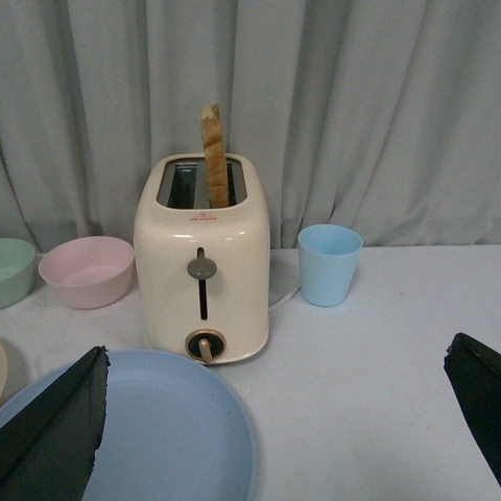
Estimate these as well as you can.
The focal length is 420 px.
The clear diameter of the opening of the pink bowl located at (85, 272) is 11.0cm.
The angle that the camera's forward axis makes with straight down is 58 deg.
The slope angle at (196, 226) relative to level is 11 deg.
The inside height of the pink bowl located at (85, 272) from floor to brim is 4.2cm.
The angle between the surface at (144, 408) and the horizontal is 1 deg.
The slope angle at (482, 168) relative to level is 86 deg.
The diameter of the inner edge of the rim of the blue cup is 7.3cm.
